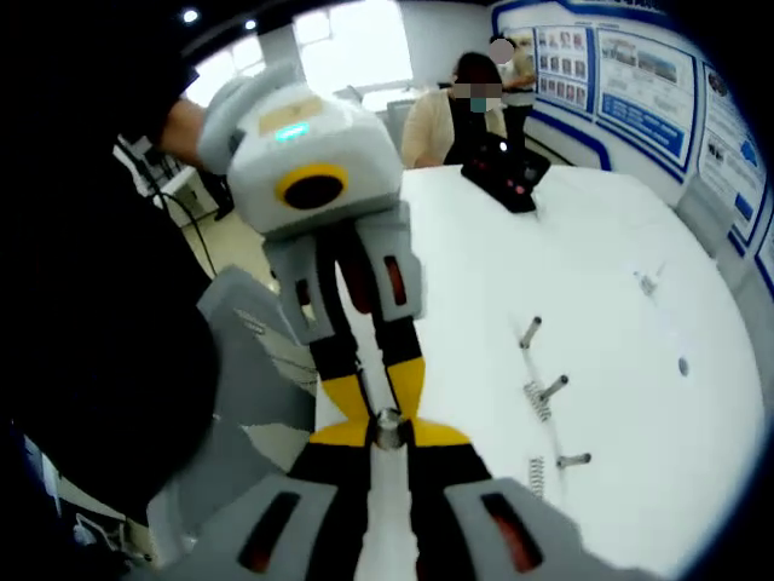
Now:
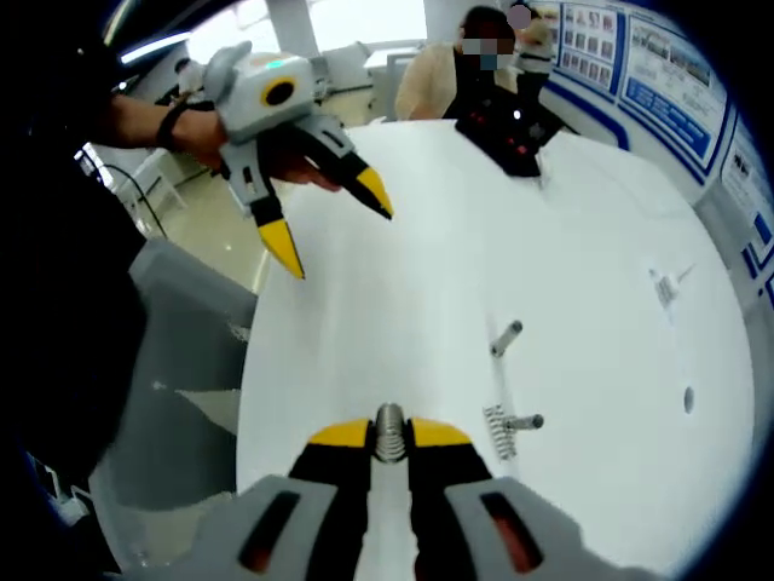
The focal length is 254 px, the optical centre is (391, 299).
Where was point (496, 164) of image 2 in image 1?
[499, 202]
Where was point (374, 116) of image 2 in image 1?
hidden
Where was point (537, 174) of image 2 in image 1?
[533, 209]
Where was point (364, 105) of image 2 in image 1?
hidden
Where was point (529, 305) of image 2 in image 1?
[540, 310]
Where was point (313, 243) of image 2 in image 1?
hidden
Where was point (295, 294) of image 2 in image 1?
[357, 319]
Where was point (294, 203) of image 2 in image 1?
hidden
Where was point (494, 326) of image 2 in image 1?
[517, 325]
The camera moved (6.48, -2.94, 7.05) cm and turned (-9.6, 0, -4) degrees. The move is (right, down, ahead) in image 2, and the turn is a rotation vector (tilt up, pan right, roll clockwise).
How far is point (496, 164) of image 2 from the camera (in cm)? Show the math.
Same point in image 1: (499, 202)
Lens distortion: too large to triangulate
Depth by eye ~ 37.7 cm
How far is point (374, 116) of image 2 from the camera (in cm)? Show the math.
Same point in image 1: hidden, so can't triangulate
Depth by eye ~ 224.8 cm
